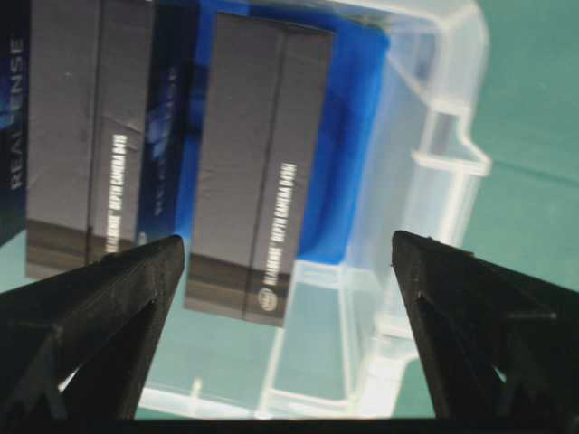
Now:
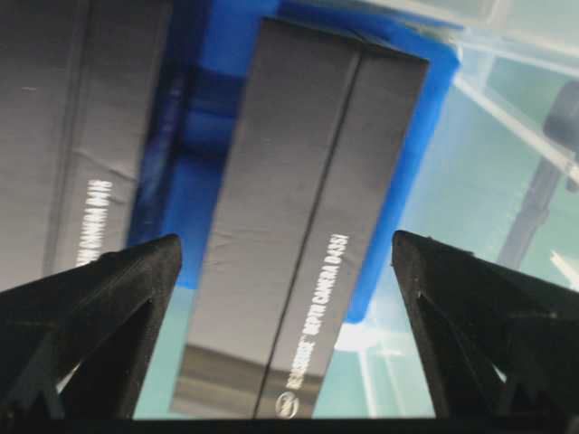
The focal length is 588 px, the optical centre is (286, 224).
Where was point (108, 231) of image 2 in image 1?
[128, 171]
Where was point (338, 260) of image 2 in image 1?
[290, 183]
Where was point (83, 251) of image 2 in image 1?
[113, 187]
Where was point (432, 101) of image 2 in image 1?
[374, 74]
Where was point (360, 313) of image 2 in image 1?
[339, 255]
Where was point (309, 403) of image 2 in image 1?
[283, 297]
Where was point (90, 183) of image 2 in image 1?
[114, 137]
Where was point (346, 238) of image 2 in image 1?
[293, 166]
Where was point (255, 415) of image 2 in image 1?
[245, 309]
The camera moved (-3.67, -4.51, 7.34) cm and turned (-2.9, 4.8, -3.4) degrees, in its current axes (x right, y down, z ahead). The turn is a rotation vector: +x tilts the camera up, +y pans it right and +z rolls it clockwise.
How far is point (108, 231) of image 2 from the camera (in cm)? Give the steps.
Match in image 1: (128, 171)
Lens distortion: small
Without the rotation = (128, 171) rotated by (2.9, -4.8, 3.4) degrees = (77, 128)
Shift in y = 128 - 231 = -103 px
Pixels from centre = 128 - 224 = -96 px
Depth = (focal length · move down - pixels from centre · move ahead) / shift = (588 · (-4.51) - (-96) · 7.34) / (-103) = (-2651.88 - (-704.64)) / (-103) = -1947.24 / (-103) = 18.9 cm
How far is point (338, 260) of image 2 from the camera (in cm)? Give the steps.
Match in image 1: (290, 183)
Lens distortion: small
Without the rotation = (290, 183) rotated by (2.9, -4.8, 3.4) degrees = (244, 152)
Shift in y = 152 - 260 = -108 px
Pixels from centre = 152 - 224 = -72 px
Depth = (focal length · move down - pixels from centre · move ahead) / shift = (588 · (-4.51) - (-72) · 7.34) / (-108) = (-2651.88 - (-528.48)) / (-108) = -2123.4 / (-108) = 19.7 cm
